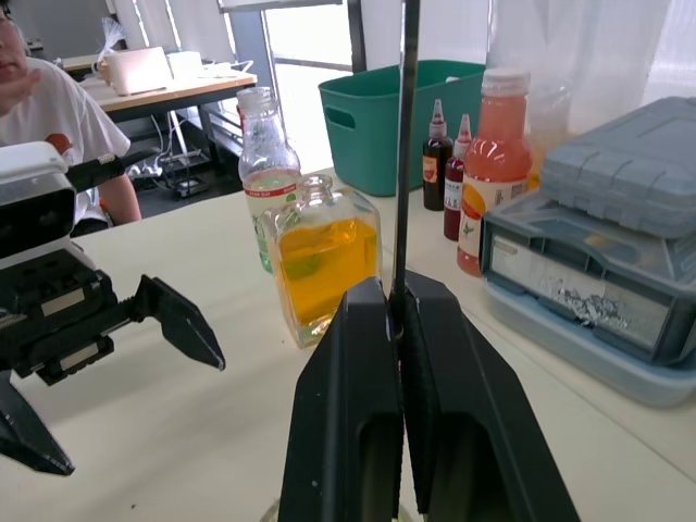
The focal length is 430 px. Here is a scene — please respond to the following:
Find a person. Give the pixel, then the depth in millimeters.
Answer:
(42, 121), 968 millimeters

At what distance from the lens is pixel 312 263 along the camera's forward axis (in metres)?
0.339

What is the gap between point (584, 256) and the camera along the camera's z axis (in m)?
0.300

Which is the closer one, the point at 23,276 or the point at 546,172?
the point at 23,276

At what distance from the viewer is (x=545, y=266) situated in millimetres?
330

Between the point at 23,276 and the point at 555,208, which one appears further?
the point at 555,208

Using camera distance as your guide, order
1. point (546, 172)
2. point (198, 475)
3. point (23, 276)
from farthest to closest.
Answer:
point (546, 172), point (198, 475), point (23, 276)

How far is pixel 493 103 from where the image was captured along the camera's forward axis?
37.3 centimetres

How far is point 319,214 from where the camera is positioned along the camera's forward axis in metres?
0.338

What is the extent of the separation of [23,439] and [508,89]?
1.285 feet

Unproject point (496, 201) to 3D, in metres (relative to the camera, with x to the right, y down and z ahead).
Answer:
(0.137, -0.054, 0.392)

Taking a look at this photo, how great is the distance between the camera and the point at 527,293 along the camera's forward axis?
1.166 ft

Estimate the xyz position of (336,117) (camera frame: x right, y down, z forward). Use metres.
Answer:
(-0.018, -0.209, 0.627)

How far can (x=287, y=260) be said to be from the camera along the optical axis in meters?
0.332

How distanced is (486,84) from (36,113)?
103.5 centimetres

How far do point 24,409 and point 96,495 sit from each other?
150 mm

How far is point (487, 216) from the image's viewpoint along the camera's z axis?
1.189 ft

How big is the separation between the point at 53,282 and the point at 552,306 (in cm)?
33.3
